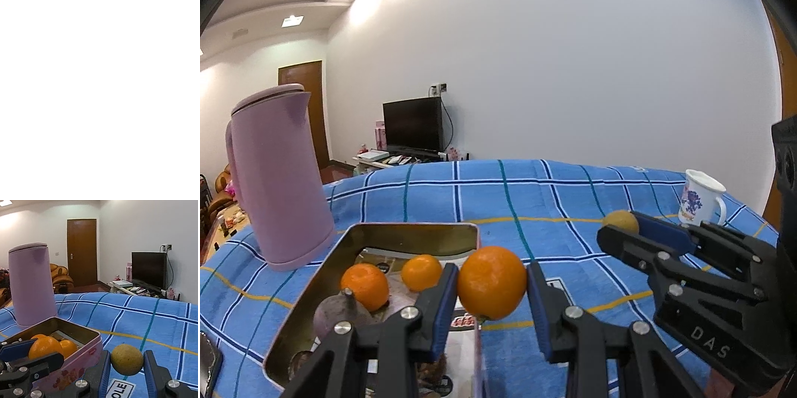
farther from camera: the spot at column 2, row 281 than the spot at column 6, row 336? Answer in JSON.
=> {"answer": true}
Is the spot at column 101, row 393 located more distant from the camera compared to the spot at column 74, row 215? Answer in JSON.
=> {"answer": false}
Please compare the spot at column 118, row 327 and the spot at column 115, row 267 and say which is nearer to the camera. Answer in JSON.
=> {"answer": "spot at column 118, row 327"}
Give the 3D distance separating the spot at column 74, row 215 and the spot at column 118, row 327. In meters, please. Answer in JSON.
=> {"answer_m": 4.52}
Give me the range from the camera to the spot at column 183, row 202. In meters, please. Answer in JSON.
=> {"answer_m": 1.24}
